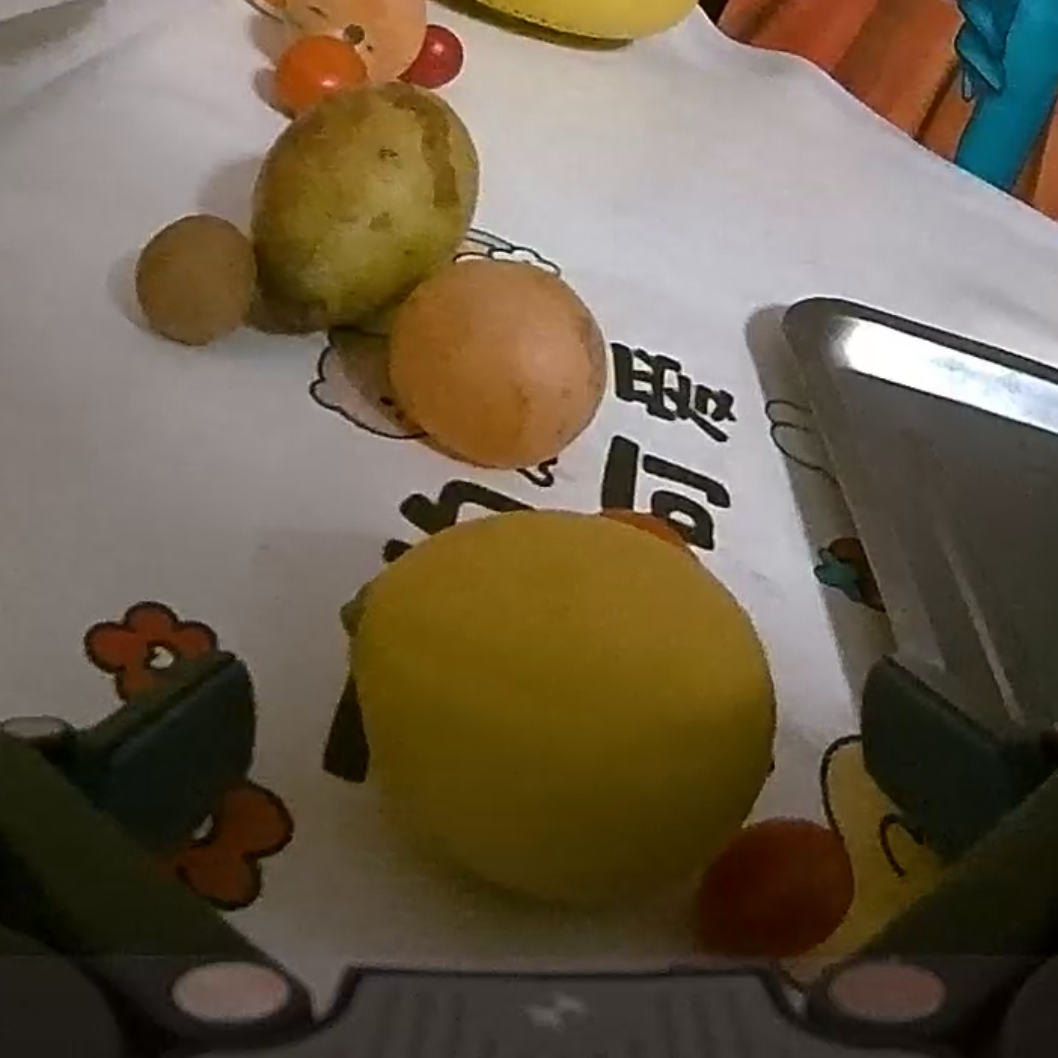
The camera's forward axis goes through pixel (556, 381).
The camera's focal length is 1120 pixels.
Question: Express the location of the round yellow lemon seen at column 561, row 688 relative to the camera as a 3D vector in cm, with the axes being x right, y down, z forward.
Answer: (0.0, 3.7, 14.1)

